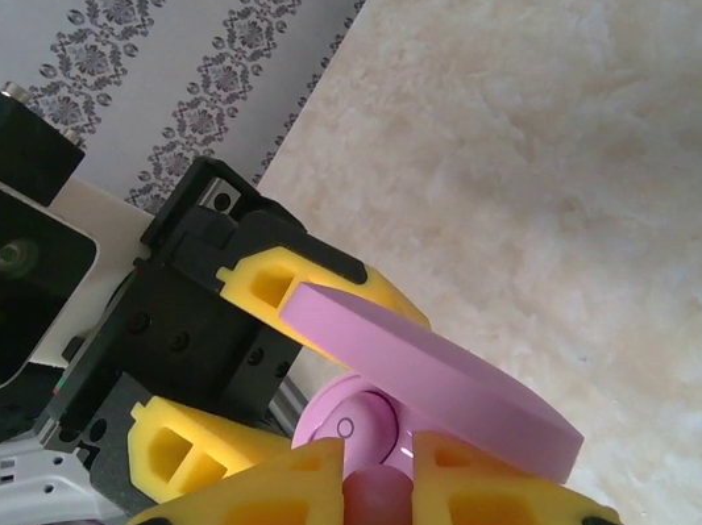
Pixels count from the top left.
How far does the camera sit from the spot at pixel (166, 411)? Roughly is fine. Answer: It's about 13 centimetres away.
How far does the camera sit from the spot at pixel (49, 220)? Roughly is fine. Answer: It's about 11 centimetres away.
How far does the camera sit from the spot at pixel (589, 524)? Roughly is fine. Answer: It's about 6 centimetres away.
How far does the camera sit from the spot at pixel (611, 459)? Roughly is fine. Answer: It's about 30 centimetres away.
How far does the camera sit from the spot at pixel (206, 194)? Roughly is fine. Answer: It's about 16 centimetres away.
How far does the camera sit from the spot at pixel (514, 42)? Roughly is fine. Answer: It's about 44 centimetres away.
